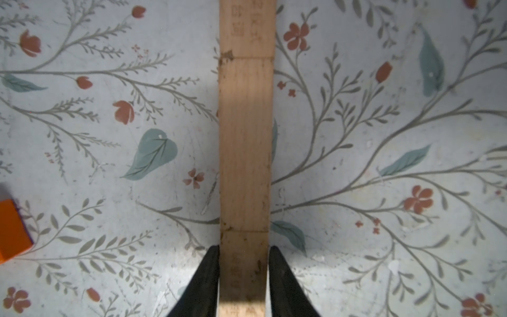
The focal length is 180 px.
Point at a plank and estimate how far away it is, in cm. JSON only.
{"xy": [245, 142], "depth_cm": 8.2}
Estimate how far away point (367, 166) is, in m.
0.10
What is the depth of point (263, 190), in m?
0.09
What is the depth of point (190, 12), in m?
0.09
